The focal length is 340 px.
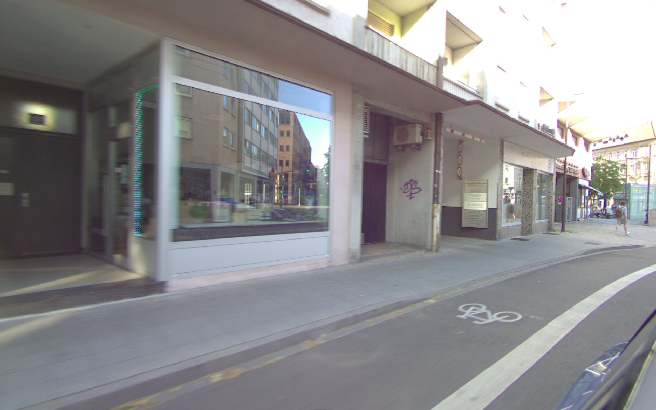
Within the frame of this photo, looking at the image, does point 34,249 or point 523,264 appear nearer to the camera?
point 34,249

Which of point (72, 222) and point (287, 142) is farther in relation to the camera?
point (287, 142)

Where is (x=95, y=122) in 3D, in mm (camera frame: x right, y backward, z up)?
(-4480, -6652, 1487)

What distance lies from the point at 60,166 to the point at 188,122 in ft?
12.9

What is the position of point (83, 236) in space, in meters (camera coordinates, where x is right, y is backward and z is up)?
(-4.74, -6.70, -0.68)

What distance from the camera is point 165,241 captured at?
4705 millimetres

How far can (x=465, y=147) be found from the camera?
45.1 feet

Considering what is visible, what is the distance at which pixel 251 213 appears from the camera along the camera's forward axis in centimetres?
621

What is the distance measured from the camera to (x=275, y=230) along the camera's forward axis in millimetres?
6033

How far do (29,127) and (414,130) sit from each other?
860cm

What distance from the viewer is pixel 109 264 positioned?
5.59 m

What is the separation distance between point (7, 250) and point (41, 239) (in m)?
0.50

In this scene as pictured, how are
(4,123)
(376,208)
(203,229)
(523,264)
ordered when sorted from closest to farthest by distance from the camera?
(203,229), (4,123), (523,264), (376,208)

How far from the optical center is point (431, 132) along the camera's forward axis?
30.7ft

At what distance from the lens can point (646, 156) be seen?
72675mm

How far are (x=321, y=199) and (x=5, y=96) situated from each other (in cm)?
723

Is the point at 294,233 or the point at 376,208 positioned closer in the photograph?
the point at 294,233

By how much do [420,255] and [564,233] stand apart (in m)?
11.8

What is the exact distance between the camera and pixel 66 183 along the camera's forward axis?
22.0 ft

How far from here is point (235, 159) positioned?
27.4ft

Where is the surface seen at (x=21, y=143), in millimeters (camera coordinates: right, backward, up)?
(-5545, -6214, 1017)

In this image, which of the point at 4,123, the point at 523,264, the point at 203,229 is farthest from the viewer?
the point at 523,264

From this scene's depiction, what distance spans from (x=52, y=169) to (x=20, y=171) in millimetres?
475
